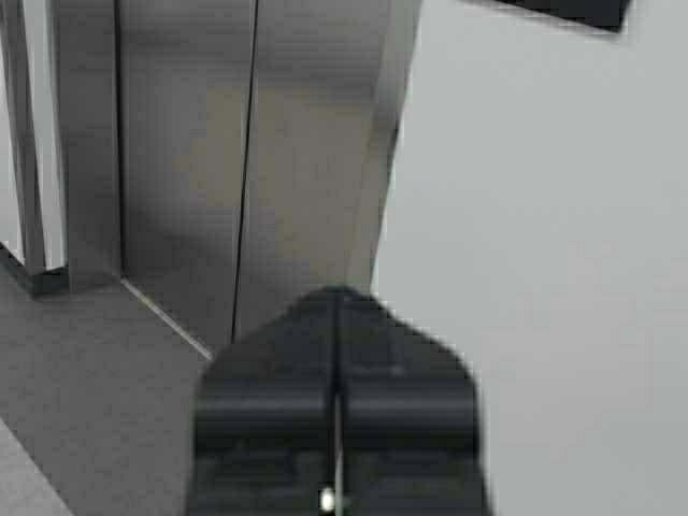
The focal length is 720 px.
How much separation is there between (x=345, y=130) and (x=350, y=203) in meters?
0.137

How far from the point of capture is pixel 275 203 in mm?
1547

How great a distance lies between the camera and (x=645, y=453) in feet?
2.571

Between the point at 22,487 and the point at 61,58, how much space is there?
992mm

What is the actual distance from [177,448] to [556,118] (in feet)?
3.864

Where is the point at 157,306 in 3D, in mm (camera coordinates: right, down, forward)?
(-536, 84, 2050)

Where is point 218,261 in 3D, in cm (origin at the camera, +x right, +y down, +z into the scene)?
(-31.0, -4.0, 176.9)

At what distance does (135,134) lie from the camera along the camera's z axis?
1866 mm

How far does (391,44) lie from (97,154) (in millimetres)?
1240

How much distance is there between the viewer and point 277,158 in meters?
1.500

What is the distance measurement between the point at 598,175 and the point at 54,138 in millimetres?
1503

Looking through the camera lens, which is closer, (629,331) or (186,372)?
(629,331)

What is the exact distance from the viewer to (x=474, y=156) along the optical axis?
0.843 metres

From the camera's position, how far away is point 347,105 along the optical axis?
4.298ft

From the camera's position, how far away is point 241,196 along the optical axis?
1631 millimetres

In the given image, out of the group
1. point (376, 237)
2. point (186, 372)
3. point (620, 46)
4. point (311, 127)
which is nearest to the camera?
point (620, 46)

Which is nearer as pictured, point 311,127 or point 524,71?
point 524,71

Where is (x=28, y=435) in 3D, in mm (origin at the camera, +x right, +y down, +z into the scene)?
(-693, 349, 1568)

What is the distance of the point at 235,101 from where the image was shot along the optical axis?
1.544 metres

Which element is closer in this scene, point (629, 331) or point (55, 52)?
point (629, 331)

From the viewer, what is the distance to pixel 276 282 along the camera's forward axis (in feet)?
5.321

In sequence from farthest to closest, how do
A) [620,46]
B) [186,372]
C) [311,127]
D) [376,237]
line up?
[186,372], [311,127], [376,237], [620,46]

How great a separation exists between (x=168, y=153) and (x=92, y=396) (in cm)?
62.3
